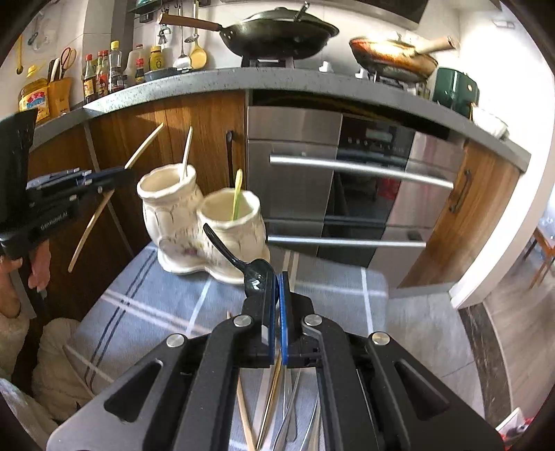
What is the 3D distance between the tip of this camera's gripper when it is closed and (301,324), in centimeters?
5.2

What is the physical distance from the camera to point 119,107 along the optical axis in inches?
13.06

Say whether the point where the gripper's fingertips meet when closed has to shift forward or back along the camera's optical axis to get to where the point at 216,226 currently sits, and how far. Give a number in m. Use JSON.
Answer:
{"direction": "forward", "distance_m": 0.105}

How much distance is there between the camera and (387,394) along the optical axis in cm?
4.1

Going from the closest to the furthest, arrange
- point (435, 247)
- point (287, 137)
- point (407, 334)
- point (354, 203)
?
1. point (287, 137)
2. point (354, 203)
3. point (435, 247)
4. point (407, 334)

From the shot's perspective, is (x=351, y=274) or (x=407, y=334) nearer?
(x=351, y=274)

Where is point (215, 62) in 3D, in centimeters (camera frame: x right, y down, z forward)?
(-26.6, -73.1, 71.2)

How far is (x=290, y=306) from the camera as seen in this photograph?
90 millimetres

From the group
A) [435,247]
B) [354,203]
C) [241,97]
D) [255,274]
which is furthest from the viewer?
[435,247]

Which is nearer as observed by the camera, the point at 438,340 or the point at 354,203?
the point at 354,203

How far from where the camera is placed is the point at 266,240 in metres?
0.555

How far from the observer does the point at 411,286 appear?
2.500 feet

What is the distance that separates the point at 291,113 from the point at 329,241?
1.069 ft

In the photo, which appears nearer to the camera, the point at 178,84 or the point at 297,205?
the point at 178,84

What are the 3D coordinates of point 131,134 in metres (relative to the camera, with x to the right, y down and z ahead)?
(-0.357, -0.231, 0.404)

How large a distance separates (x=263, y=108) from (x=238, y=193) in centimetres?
22.3

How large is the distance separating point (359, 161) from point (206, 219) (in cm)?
37.4

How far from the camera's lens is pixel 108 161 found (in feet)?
1.459

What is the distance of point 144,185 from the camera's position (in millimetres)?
244

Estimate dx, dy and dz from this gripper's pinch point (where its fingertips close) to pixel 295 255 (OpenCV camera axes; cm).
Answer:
(3.2, 1.1, 22.9)

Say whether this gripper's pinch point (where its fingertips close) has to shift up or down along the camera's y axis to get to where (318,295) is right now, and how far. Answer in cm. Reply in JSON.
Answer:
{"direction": "down", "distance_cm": 6.3}

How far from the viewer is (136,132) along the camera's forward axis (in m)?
0.402

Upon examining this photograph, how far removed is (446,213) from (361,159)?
37.1cm

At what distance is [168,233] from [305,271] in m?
0.211

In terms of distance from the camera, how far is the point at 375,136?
40.8cm

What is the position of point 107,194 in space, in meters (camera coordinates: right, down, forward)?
(-0.165, -0.032, 0.159)

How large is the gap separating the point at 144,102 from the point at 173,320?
1.490ft
